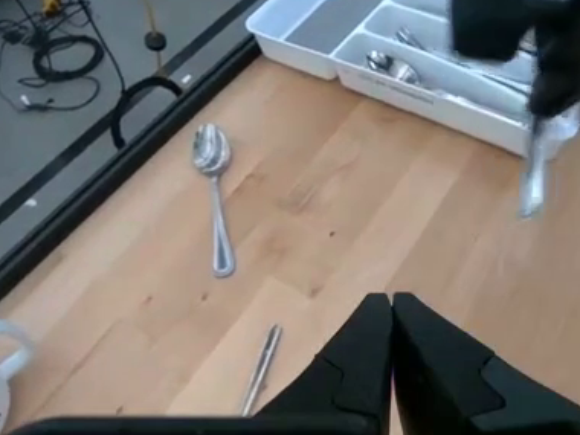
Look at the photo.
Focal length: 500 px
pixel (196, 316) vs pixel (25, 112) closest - Pixel (196, 316)
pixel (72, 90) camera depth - 2079 mm
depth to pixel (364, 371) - 67 mm
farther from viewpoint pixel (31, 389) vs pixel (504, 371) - Pixel (31, 389)
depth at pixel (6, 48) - 2340 mm
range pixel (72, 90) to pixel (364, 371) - 2255 mm
